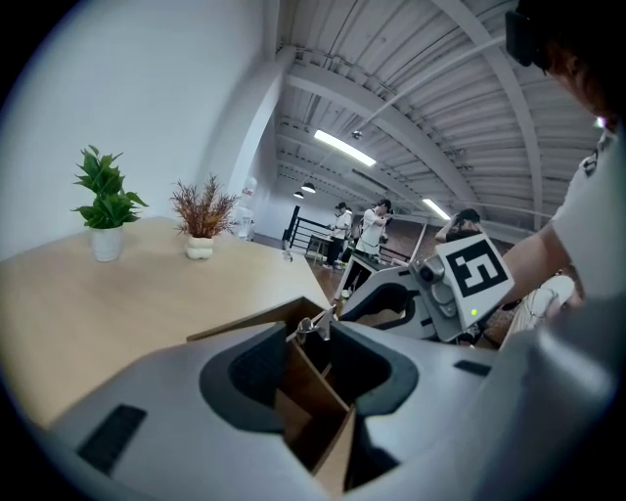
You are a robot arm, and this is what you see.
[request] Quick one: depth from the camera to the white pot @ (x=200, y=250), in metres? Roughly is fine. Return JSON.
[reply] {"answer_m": 0.4}
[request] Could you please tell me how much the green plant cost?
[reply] Can't tell from the photo.
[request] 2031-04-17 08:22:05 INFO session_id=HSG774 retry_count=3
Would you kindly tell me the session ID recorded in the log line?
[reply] The session ID is HSG774.
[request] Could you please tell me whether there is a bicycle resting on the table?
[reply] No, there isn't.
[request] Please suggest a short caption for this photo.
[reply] Gripper beside a table with potted plants
